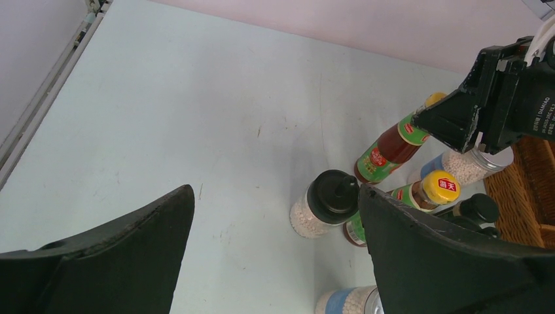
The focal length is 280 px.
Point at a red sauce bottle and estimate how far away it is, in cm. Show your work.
Position in the image: (396, 146)
Edges: (379, 137), (400, 165)
Size in the image = √((400 − 379)² + (165 − 137)²) = 35 px
True size ≈ 4.9 cm
Distance from the camera = focal length × true size ÷ size in the image = 280 × 4.9 ÷ 35 = 39.2 cm
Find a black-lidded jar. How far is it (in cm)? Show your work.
Position in the image: (326, 205)
Edges: (309, 187), (343, 222)
Size in the image = √((343 − 309)² + (222 − 187)²) = 49 px
True size ≈ 5.7 cm
Distance from the camera = focal length × true size ÷ size in the image = 280 × 5.7 ÷ 49 = 32.6 cm
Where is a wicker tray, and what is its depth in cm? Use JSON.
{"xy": [521, 186], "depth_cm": 45.8}
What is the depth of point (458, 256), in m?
0.07
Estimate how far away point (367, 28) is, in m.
0.59
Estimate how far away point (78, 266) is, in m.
0.06
